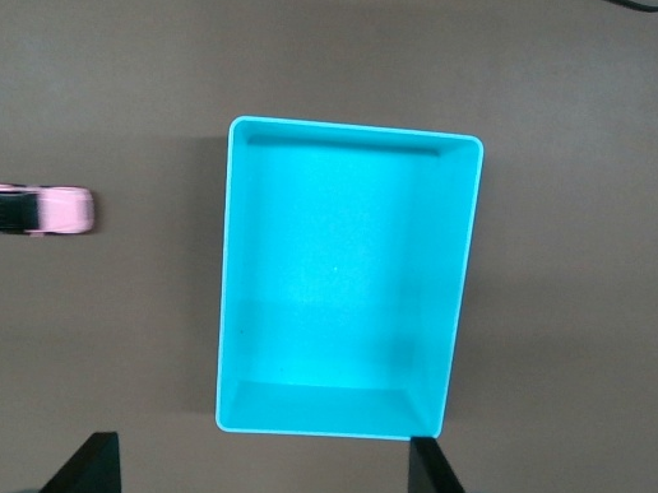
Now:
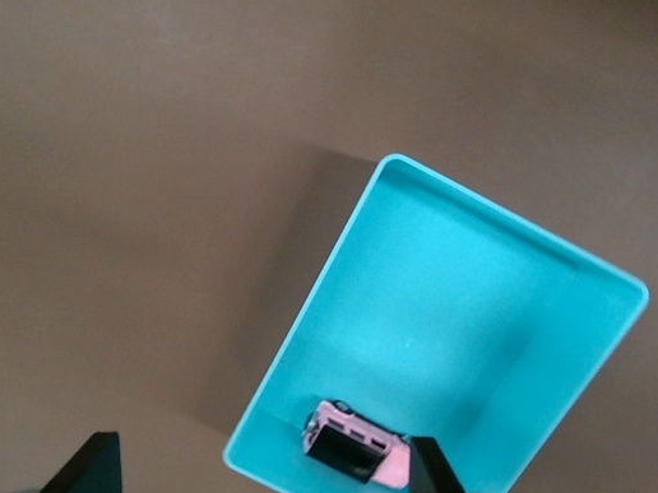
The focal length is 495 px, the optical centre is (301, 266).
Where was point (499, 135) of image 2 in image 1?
[358, 75]
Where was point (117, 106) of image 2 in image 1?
[33, 159]
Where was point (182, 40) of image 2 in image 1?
[70, 85]
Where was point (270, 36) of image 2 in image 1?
[143, 57]
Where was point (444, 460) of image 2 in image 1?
on the gripper
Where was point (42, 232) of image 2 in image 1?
[5, 292]
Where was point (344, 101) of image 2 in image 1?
[223, 90]
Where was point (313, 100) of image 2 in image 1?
[197, 98]
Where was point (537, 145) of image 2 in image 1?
[392, 73]
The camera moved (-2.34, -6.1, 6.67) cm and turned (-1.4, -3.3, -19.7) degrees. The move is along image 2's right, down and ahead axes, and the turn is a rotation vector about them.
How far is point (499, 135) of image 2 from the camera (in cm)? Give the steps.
Match in image 1: (358, 75)
Lens distortion: small
Corrected for the turn = (358, 75) rotated by (1.4, 3.3, 19.7) degrees = (452, 95)
Disparity in x = 452 - 499 = -47 px
Pixels from centre = 452 - 301 = 151 px
Depth = (focal length · move right - pixels from centre · move ahead) / disparity = (495 · (-2.34) - 151 · 6.67) / (-47) = (-1158.3 - 1007.17) / (-47) = -2165.47 / (-47) = 46.1 cm
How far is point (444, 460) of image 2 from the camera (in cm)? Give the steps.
Match in image 1: it moves with the camera, so can't triangulate
Estimated depth ≈ 12.8 cm
